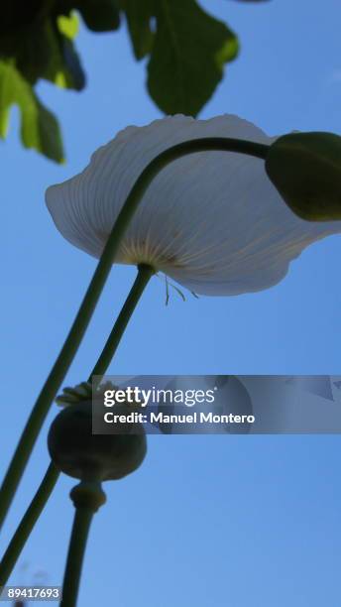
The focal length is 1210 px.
> The green seed pod at (93, 446) — depth?
Close to 42.0 cm.
> The spot at pixel (106, 178) farther than the spot at pixel (139, 10) by?
by 21.3 cm
> Can you tell how far the spot at pixel (209, 224) is from the camera?
About 60.5 cm from the camera.
> What depth would a depth sensor at the camera report for the spot at pixel (132, 453)?
Roughly 42.9 cm.
> Work out how far the spot at pixel (139, 10) is from the green seed pod at (93, 446).
Around 14.8 cm.
> How far is it from the spot at pixel (106, 178) over to the spot at pixel (132, 453)?
About 20.3 cm, straight-line.
